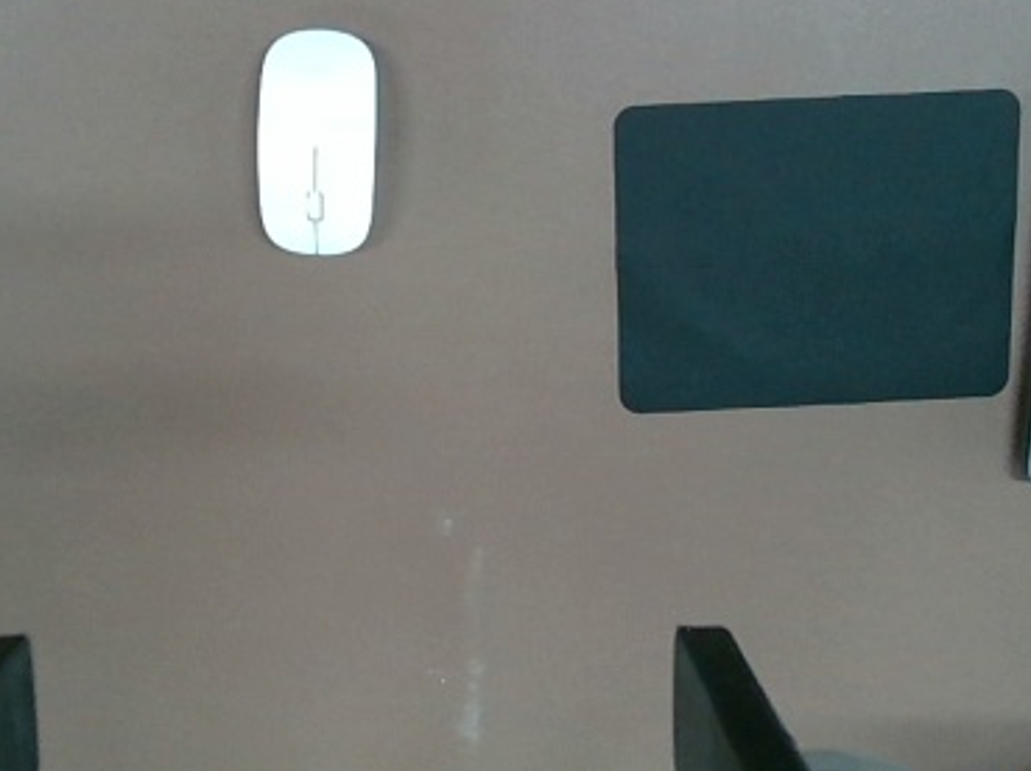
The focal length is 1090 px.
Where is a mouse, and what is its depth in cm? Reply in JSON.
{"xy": [317, 143], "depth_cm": 54.0}
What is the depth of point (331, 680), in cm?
61.0
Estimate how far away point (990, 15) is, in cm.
54.0
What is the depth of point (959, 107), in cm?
54.8
